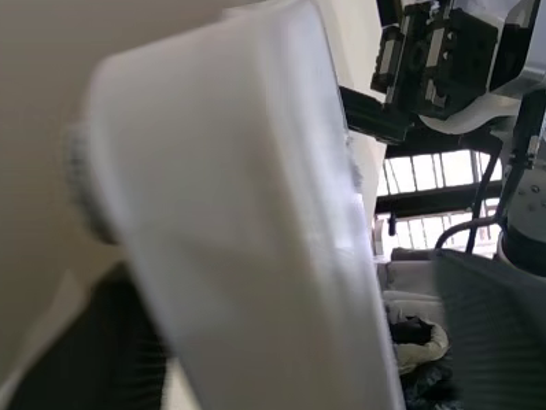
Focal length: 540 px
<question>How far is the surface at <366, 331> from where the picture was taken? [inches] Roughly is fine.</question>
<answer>~3 in.</answer>
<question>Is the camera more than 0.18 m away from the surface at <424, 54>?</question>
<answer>Yes.</answer>
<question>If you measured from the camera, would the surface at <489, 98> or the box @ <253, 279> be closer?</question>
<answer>The box @ <253, 279>.</answer>
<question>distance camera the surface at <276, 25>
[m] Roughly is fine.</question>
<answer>~0.07 m.</answer>
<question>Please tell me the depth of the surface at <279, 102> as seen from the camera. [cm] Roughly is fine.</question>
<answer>~7 cm.</answer>
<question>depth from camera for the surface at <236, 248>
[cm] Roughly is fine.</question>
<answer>~7 cm.</answer>
